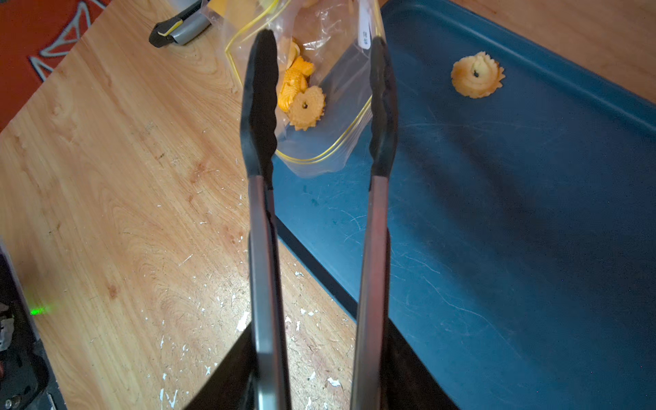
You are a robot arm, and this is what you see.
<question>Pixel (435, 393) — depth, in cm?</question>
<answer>The camera is 6.0cm from pixel (435, 393).</answer>
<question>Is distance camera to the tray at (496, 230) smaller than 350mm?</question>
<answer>yes</answer>
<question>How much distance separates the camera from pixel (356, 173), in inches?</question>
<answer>The camera is 8.9in from pixel (356, 173).</answer>
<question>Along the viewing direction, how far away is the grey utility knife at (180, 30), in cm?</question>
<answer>Maybe 29.1cm.</answer>
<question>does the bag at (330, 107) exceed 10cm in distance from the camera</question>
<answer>yes</answer>
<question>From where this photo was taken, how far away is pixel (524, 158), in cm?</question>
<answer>Maybe 19.4cm.</answer>
